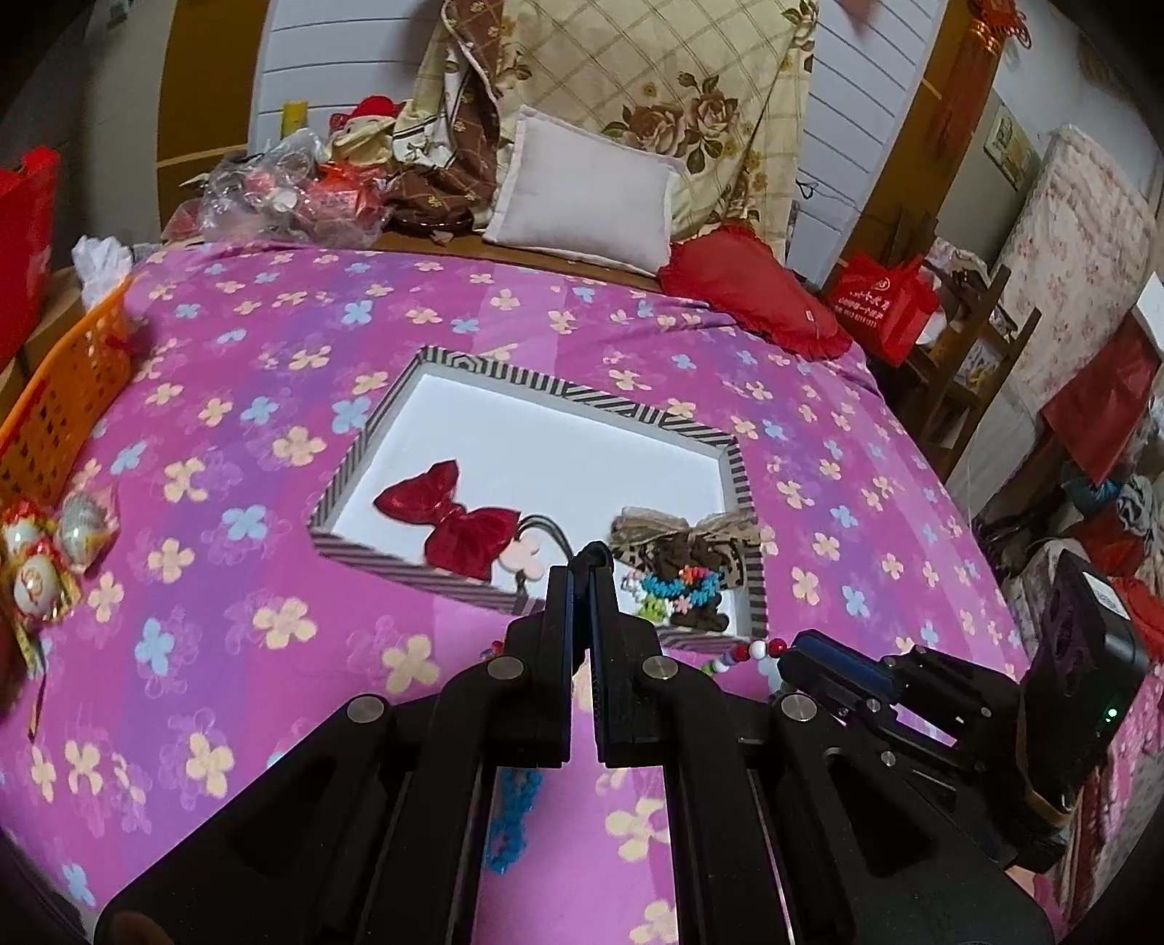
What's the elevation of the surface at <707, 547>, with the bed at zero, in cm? 2.8 centimetres.
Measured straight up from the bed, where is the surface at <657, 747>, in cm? 21.0 centimetres.
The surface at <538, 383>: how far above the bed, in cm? 2.6 centimetres.
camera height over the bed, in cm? 28.4 centimetres.
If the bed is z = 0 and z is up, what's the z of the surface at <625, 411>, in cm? 2.5 centimetres.
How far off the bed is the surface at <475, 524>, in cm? 2.2 centimetres.
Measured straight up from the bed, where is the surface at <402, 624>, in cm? 0.0 centimetres.
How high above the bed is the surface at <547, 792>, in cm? 0.0 centimetres.
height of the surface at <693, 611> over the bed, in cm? 2.0 centimetres.
